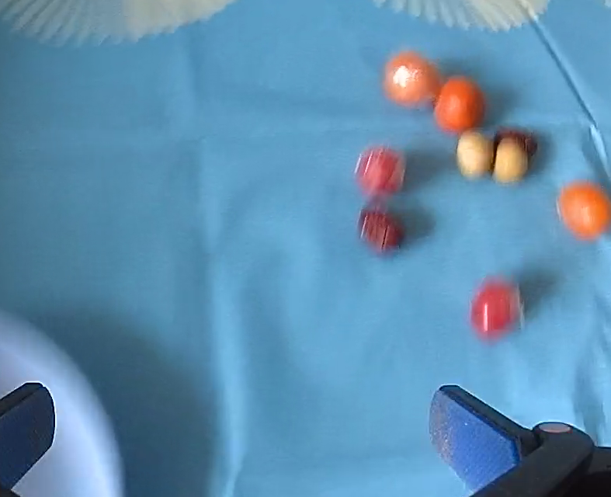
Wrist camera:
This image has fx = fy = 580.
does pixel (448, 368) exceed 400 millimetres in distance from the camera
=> No.
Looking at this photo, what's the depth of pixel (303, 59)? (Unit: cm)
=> Close to 41.8 centimetres.
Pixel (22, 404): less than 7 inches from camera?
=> Yes.
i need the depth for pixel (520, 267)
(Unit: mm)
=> Depth: 356 millimetres.
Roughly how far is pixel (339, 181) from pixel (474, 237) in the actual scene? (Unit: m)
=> Best guess: 0.094 metres.
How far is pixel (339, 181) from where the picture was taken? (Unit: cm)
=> Approximately 36.9 centimetres.
